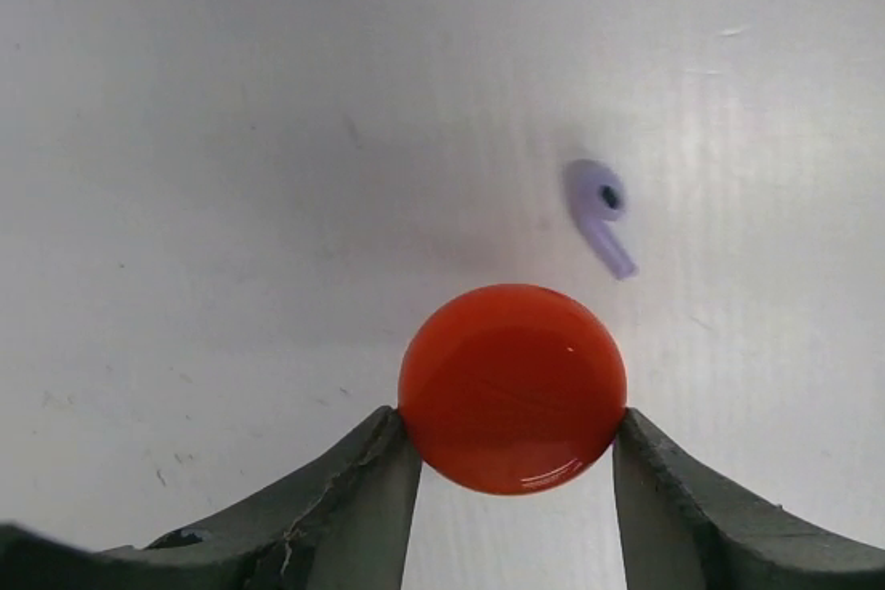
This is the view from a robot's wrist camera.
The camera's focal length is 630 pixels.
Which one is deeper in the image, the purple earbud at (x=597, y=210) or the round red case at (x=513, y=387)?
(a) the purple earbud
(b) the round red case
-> (a) the purple earbud
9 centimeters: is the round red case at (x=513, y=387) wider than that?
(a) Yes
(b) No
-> (b) No
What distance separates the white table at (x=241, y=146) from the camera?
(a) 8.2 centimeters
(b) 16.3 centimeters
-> (b) 16.3 centimeters
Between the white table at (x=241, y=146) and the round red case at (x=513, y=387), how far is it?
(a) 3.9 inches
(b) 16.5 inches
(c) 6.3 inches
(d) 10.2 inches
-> (a) 3.9 inches
